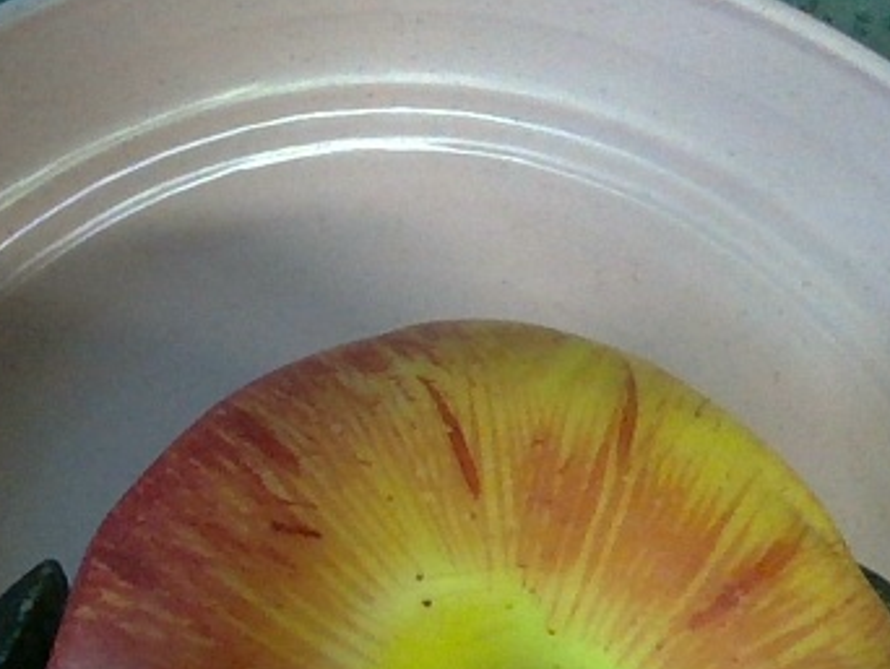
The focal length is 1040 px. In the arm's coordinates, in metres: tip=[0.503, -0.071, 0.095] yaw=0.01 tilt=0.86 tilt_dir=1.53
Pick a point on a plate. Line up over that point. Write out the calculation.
Plate: at (212, 160)
Spot straight below the gripper: (425, 577)
Gap right in the picture ≈ -0.024 m
Gap up in the picture ≈ 0.057 m
Picture right, in the arm's axes = (cos(yaw), sin(yaw)) = (cos(0.01), sin(0.01)) = (1.000, 0.010)
Picture up, in the arm's axes = (-sin(yaw), cos(yaw)) = (-0.010, 1.000)
Move = gap right × picture right + gap up × picture up = -0.024 × (1.000, 0.010) + 0.057 × (-0.010, 1.000) = (-0.025, 0.057) m
Goal = tip + move = (0.503, -0.071) + (-0.025, 0.057) = (0.478, -0.014) m
Length of the move = √((-0.025)² + 0.057²) = 0.062 m
Lined up to begin with (within 0.02 m)? 0.062 ≥ 0.02, so no
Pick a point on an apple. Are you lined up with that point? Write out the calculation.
Apple: at (467, 654)
Spot straight below the gripper: (425, 577)
Gap right in the picture ≈ -0.001 m
Gap up in the picture ≈ -0.009 m
Picture right, in the arm's axes = (cos(yaw), sin(yaw)) = (cos(0.01), sin(0.01)) = (1.000, 0.010)
Picture up, in the arm's axes = (-sin(yaw), cos(yaw)) = (-0.010, 1.000)
Move = gap right × picture right + gap up × picture up = -0.001 × (1.000, 0.010) + (-0.009) × (-0.010, 1.000) = (-0.001, -0.009) m
Goal = tip + move = (0.503, -0.071) + (-0.001, -0.009) = (0.502, -0.080) m
Length of the move = √((-0.001)² + (-0.009)²) = 0.009 m
Lined up (within 0.02 m)? 0.009 < 0.02, so yes
